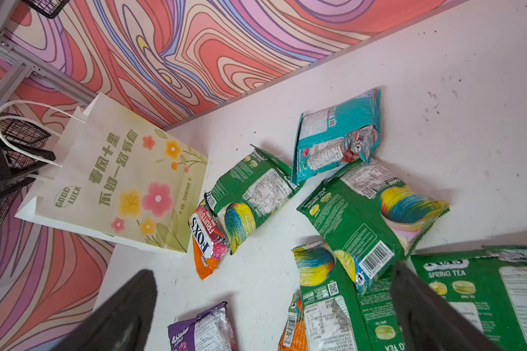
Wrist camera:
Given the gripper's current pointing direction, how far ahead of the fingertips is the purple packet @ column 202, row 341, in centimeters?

14.6 cm

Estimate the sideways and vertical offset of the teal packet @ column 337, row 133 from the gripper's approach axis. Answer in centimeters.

Right by 11.3 cm and down by 8.5 cm

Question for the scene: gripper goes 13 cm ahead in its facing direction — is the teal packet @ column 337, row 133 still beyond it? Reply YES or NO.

YES

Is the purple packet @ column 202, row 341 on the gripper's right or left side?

Left

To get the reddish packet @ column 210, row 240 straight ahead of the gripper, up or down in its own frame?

Down

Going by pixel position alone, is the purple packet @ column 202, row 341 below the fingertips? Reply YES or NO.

YES

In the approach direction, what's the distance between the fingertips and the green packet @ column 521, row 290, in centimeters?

7.5 cm

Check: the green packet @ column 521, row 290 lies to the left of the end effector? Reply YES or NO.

NO

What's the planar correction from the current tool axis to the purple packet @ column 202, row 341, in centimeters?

Left by 9.6 cm and down by 33.3 cm

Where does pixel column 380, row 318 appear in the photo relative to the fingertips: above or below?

Below

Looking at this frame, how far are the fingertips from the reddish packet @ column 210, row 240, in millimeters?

401 mm

